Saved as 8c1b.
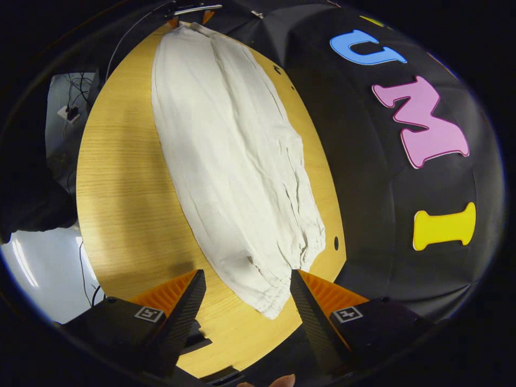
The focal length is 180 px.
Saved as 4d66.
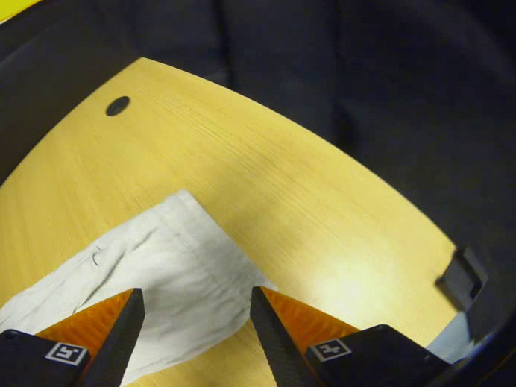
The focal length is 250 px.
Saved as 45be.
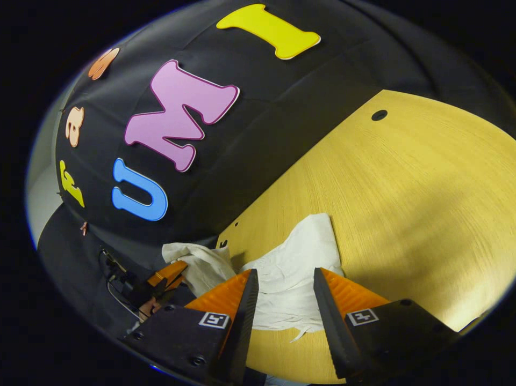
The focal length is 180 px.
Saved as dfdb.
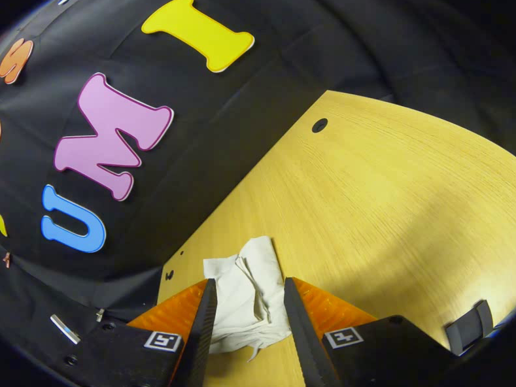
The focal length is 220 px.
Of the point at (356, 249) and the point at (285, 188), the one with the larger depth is the point at (285, 188).
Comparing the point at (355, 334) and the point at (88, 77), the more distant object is the point at (88, 77).
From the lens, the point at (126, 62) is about 37.0 centimetres away.
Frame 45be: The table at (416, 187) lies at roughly 18.6 centimetres from the camera.
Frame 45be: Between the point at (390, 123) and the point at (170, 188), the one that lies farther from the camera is the point at (170, 188).
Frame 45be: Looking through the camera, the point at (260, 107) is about 47.2 centimetres away.
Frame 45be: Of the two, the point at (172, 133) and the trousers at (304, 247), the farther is the point at (172, 133).
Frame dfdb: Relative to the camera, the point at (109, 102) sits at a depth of 41.6 centimetres.
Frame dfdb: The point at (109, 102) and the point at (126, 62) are 13.8 centimetres apart.
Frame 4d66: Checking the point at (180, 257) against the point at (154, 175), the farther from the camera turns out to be the point at (154, 175).
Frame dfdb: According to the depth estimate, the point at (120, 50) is 33.8 centimetres from the camera.
